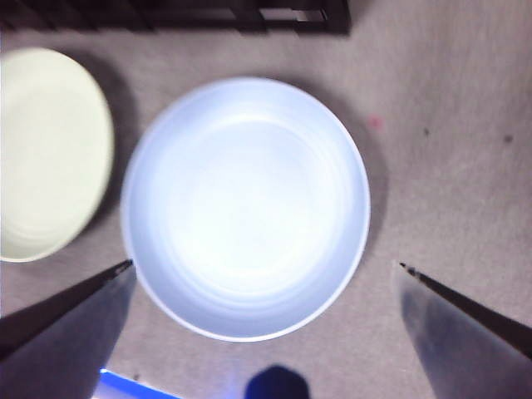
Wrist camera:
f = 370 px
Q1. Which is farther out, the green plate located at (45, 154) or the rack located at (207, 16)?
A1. the green plate

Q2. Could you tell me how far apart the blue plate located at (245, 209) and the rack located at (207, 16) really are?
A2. 16.3 centimeters

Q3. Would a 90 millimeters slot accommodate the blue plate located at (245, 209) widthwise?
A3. no

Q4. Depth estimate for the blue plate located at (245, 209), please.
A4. 30.9 centimeters

